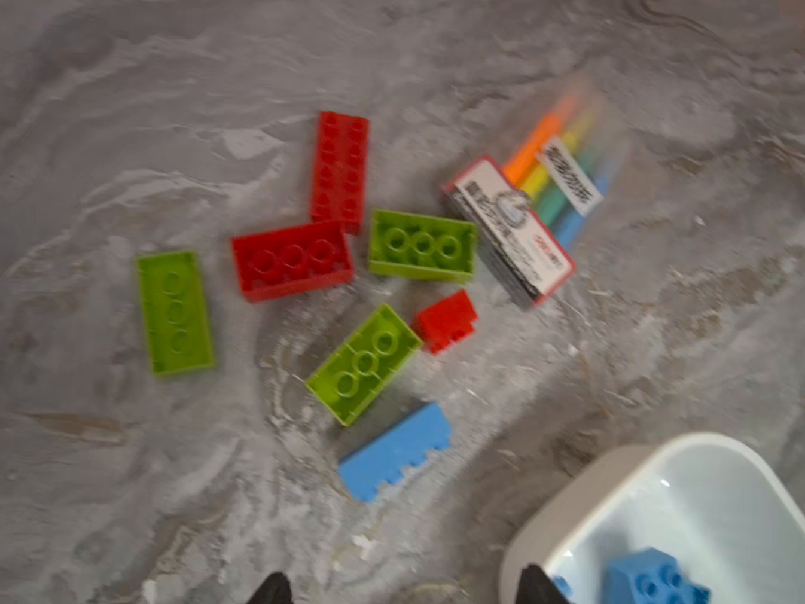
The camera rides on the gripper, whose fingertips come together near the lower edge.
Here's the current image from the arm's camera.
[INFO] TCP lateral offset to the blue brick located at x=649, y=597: Right: 5.5in
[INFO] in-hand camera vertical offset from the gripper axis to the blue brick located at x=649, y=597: Down: 4.8in
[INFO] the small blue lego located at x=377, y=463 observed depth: 8.5in
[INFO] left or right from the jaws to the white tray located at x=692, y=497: Right
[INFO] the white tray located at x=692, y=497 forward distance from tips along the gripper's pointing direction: 5.2in
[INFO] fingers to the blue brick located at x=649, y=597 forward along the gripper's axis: 3.2in
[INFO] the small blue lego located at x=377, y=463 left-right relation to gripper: Left
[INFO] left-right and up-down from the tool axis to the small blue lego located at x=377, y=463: Left: 0.5in and down: 2.2in
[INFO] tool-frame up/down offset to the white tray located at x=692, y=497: Down: 4.0in
